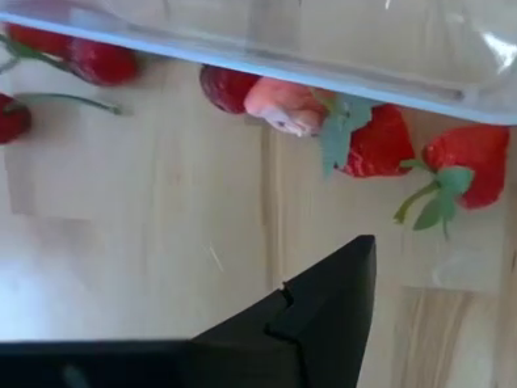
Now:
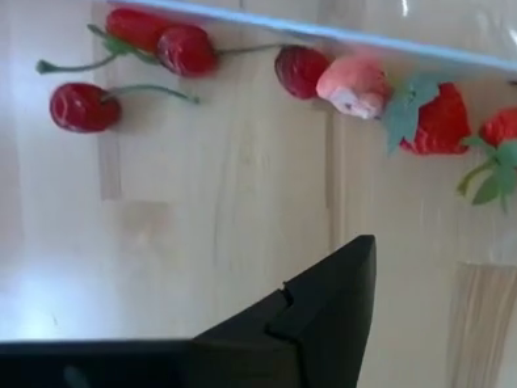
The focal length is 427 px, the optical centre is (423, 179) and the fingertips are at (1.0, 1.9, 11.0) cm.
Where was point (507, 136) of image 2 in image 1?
[446, 162]
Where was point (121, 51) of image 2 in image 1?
[26, 55]
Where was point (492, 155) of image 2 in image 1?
[434, 179]
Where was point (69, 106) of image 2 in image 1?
out of view
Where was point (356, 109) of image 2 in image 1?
[289, 127]
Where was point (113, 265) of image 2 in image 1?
[30, 280]
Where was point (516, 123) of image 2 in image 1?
[457, 148]
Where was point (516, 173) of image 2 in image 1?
[457, 200]
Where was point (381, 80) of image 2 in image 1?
[312, 97]
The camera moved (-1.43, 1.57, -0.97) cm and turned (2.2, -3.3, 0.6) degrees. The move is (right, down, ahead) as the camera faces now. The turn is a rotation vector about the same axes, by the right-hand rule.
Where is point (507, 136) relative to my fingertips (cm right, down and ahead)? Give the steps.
In image 1: (446, 162)
Lens distortion: small
With the camera's turn undone = (446, 162) rotated by (-2.2, 3.3, -0.6) degrees = (471, 178)
Parallax in y = 178 − 136 = 42 px
Pixels from centre = 178 − 179 = -1 px
Depth = (focal length × move down − pixels from centre × move ahead) / parallax = (427 × 1.57 − (-1) × (-0.97)) / 42 = (670.39 − 0.97) / 42 = 669.42 / 42 = 15.9 cm
Right of the camera = (x − centre x) × depth / focal length = (507 − 423) × 15.9 / 427 = 3.1 cm
Down from the camera = (y − centre y) × depth / focal length = (136 − 179) × 15.9 / 427 = -1.6 cm
From the fingertips = (right, down, depth) − fingertips = (3.1, -1.6, 15.9) − (1.0, 1.9, 11.0) = (2.1, -3.5, 4.9) cm
Is that point where the fingertips would close? no
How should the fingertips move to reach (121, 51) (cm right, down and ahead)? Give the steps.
In image 1: (26, 55)
Lens distortion: small
With the camera's turn undone = (26, 55) rotated by (-2.2, 3.3, -0.6) degrees = (72, 82)
Parallax in x = 72 − 121 = -49 px
Pixels from centre = 72 − 423 = -351 px
Depth = (focal length × move right − pixels from centre × move ahead) / parallax = (427 × (-1.43) − (-351) × (-0.97)) / (-49) = (-610.61 − 340.47) / (-49) = -951.08 / (-49) = 19.4 cm
Right of the camera ≈ -14.0 cm
Down from the camera ≈ -5.9 cm
From the fingertips = (right, down, depth) − fingertips = (-14.0, -5.9, 19.4) − (1.0, 1.9, 11.0) = (-15.0, -7.8, 8.4) cm
Is that point where the fingertips would close? no
